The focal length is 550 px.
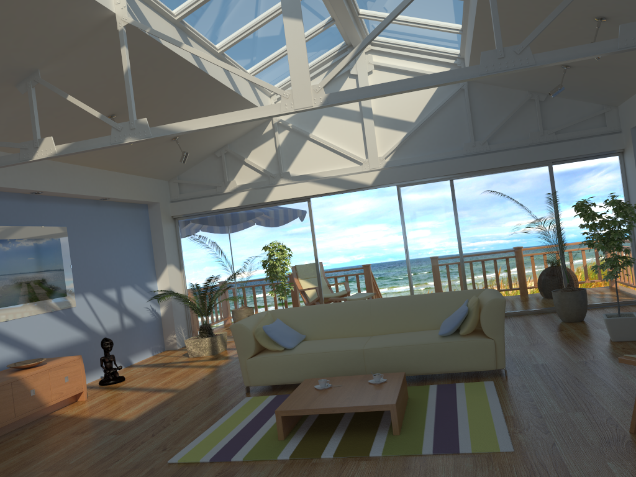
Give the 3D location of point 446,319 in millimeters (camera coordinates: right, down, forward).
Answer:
(1130, 714, 4854)

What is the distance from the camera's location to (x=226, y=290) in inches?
332

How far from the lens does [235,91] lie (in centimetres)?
673

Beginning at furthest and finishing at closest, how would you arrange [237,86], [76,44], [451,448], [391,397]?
1. [237,86]
2. [76,44]
3. [391,397]
4. [451,448]

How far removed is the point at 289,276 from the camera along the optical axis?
8.20 meters

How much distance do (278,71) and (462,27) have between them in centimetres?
250

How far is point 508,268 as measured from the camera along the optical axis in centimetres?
743

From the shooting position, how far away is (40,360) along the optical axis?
5311mm

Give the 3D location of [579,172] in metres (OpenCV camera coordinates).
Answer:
(3.44, -0.86, 7.26)

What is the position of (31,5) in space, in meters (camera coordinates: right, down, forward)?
(-1.97, -1.60, 3.79)

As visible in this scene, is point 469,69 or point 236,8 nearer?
point 469,69

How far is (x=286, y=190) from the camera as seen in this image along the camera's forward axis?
8059mm

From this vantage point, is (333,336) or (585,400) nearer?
(585,400)

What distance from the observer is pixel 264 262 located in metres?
7.78

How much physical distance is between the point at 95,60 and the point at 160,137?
3.77 ft

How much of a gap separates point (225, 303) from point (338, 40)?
4.18 metres

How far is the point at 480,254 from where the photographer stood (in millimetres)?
7513

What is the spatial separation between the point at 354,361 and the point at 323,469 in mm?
1682

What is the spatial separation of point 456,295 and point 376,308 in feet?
2.56

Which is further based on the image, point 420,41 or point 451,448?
point 420,41

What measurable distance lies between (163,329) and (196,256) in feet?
3.96

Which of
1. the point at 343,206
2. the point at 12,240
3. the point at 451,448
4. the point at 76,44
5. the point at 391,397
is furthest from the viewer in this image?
the point at 343,206

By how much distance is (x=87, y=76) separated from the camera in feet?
16.1
